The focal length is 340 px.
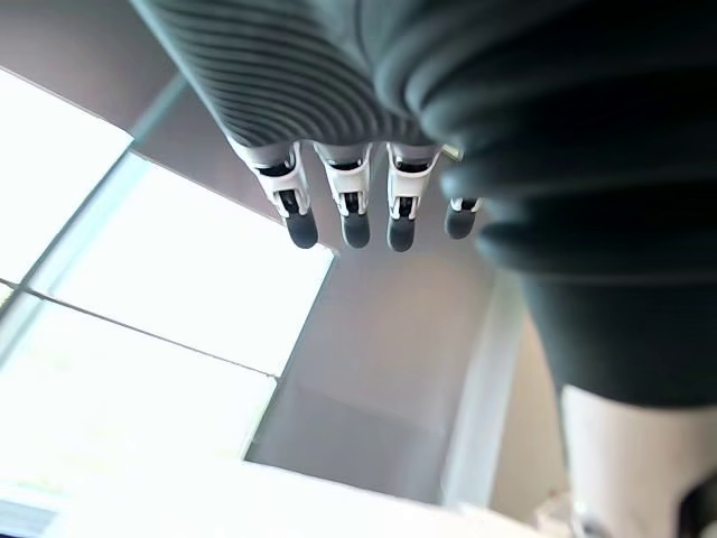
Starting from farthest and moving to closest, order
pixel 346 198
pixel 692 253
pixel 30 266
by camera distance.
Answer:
pixel 30 266 > pixel 346 198 > pixel 692 253

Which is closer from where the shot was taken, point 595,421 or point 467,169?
point 467,169

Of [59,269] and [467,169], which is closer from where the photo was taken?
[467,169]

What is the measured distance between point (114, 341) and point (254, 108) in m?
1.70

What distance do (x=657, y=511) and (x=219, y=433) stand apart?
1677mm

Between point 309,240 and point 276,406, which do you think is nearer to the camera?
point 309,240

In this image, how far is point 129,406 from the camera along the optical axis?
1387mm

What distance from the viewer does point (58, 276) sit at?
1.36 meters

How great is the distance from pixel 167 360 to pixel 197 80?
1.66 metres

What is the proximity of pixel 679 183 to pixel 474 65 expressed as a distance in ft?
0.14

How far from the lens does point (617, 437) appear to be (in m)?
0.10

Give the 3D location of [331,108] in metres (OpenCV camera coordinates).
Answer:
(-0.008, -0.039, 0.077)

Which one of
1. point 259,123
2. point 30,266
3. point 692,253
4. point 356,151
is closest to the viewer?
point 692,253

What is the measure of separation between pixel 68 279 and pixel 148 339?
1.248 ft

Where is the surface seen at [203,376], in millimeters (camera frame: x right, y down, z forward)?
(-728, 425, 1503)

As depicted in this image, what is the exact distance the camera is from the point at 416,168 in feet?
0.43

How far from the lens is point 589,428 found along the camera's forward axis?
102mm

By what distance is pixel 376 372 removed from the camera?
176.1 cm

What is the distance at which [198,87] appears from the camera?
0.258 feet

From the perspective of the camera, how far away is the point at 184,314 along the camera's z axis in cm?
152.1

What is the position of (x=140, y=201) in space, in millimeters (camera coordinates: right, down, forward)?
(-1001, -347, 1498)

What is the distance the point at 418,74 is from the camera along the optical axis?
0.06 meters
